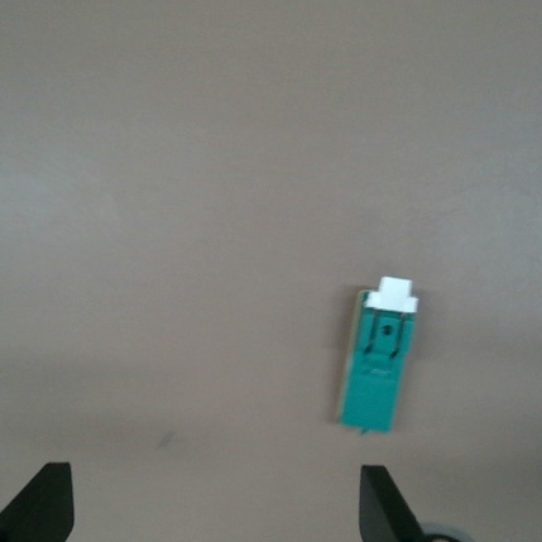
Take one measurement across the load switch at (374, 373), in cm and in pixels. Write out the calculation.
Physical size ≈ 13.8 cm
Opposite edges: (363, 433), (392, 277)
Apparent size = √((392 - 363)² + (433 - 277)²) = 159 px
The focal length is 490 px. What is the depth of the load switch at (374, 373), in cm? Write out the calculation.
Depth = focal length × physical size / apparent size = 490 × 13.8 / 159 = 42.5 cm
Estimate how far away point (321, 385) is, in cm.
46.0
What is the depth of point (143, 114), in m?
0.466
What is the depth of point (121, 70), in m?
0.466
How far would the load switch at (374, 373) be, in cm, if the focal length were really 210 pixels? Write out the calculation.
Depth = focal length × physical size / apparent size = 210 × 13.8 / 159 = 18.2 cm
